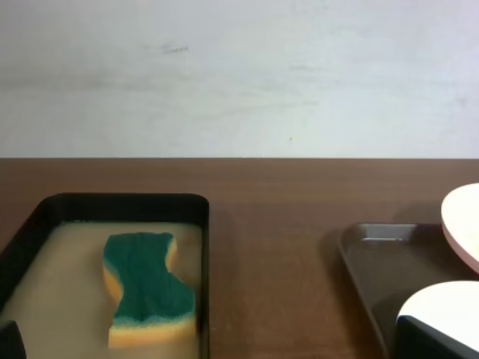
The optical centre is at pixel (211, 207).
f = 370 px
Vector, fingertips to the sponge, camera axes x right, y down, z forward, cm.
-4.1, 5.1, 18.3
